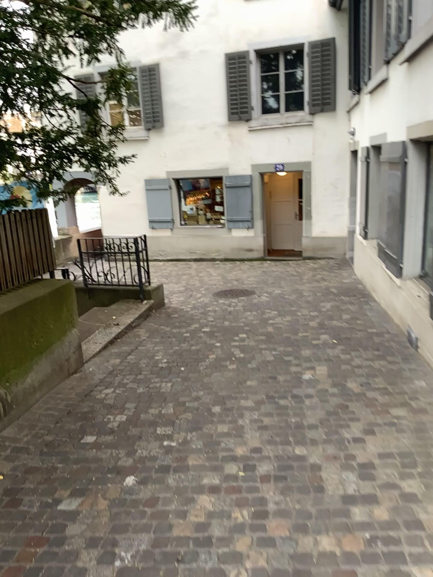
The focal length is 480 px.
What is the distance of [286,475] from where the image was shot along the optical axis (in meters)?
2.70

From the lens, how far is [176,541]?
225 centimetres

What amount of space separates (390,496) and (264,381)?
1769 mm

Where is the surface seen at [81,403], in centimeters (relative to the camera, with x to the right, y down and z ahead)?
(-110, 99, 392)

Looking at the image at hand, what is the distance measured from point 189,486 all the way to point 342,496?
2.70ft

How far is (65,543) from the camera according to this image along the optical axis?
2.30 metres

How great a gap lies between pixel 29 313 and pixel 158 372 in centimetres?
133

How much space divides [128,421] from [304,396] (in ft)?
4.42

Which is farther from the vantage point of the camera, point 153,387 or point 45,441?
point 153,387

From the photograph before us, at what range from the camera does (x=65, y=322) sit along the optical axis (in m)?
4.53

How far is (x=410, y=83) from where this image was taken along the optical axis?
4348mm

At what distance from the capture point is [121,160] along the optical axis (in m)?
4.23

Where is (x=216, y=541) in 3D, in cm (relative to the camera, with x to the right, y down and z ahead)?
(0, 120, 223)

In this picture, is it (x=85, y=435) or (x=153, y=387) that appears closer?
(x=85, y=435)

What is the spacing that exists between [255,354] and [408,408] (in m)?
1.78

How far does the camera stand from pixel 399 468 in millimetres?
2658

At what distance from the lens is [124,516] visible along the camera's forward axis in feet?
8.08

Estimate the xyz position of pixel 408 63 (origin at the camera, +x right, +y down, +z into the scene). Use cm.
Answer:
(173, -197, 431)

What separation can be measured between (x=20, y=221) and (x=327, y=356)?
3.00 m

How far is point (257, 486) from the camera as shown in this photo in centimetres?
261
